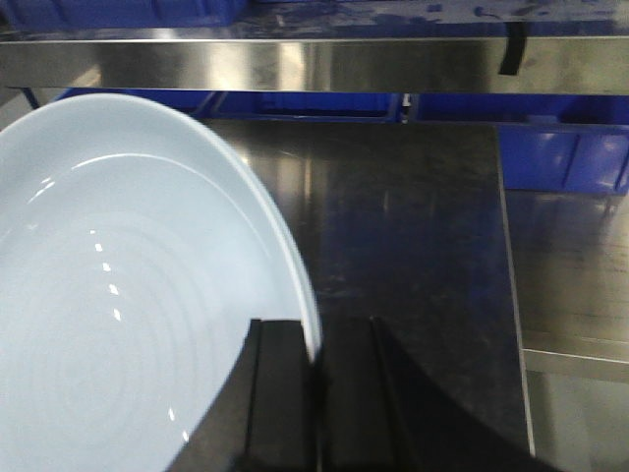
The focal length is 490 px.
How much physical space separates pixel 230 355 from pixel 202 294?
0.025 m

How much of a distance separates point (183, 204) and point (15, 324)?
3.37 inches

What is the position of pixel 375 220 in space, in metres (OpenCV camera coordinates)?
(0.055, 0.001, 0.439)

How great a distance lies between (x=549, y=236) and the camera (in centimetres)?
93.4

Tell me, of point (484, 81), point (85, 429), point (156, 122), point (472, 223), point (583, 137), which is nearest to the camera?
point (156, 122)

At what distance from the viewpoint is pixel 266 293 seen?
152mm

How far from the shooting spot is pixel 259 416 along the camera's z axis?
3.24 inches

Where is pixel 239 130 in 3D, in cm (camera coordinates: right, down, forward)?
(-9.2, -10.8, 59.4)

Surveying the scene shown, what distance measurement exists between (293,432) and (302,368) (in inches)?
0.63

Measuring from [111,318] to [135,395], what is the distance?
0.102ft

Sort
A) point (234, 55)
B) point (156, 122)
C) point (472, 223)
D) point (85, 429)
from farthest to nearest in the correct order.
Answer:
point (234, 55)
point (472, 223)
point (85, 429)
point (156, 122)

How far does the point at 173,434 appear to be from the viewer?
166 millimetres

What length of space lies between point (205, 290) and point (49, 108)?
0.084 meters

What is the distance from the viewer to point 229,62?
20.83 inches

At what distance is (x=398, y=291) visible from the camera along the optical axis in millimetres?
374

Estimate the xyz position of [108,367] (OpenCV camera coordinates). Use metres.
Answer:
(-0.079, 0.057, 0.188)

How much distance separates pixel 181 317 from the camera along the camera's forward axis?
7.07 inches

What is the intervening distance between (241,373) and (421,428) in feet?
0.119

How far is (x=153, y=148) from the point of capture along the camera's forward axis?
0.601ft

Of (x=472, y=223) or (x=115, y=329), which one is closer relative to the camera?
(x=115, y=329)

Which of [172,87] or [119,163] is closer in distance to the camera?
[119,163]

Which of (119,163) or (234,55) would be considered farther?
(234,55)

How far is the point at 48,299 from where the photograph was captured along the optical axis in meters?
0.202
